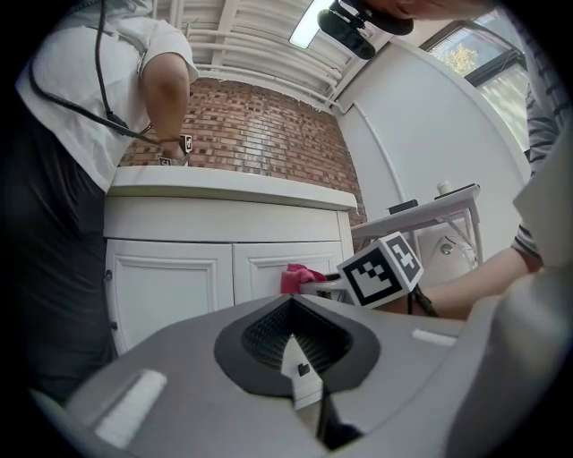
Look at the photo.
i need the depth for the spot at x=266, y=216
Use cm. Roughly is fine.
roughly 32 cm

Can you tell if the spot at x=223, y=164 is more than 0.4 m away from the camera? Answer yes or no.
yes

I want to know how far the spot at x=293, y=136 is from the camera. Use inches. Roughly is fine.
roughly 46 in

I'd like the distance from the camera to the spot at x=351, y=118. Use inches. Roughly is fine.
roughly 55 in

